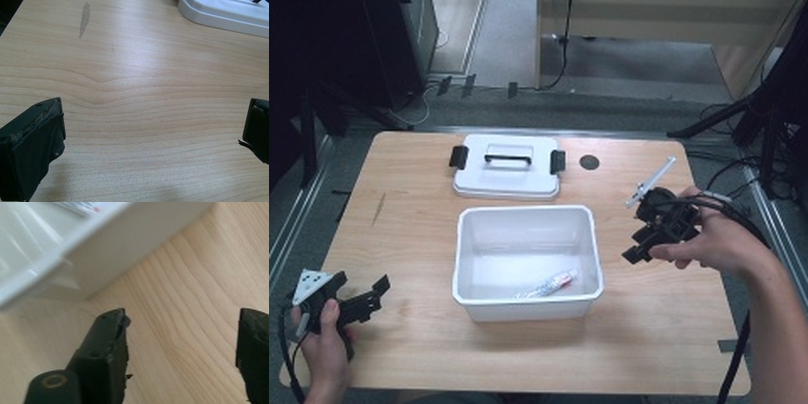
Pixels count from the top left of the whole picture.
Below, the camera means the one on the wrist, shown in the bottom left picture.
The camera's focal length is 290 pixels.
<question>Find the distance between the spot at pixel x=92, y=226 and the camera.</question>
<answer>14.1 cm.</answer>
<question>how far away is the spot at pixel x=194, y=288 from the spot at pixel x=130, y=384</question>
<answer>9.8 cm.</answer>
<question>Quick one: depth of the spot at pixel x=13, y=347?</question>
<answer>26.6 cm.</answer>
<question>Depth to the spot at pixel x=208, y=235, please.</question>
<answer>24.1 cm.</answer>
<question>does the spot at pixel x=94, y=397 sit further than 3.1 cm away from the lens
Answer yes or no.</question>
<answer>Yes.</answer>
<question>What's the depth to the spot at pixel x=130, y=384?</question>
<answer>24.6 cm.</answer>
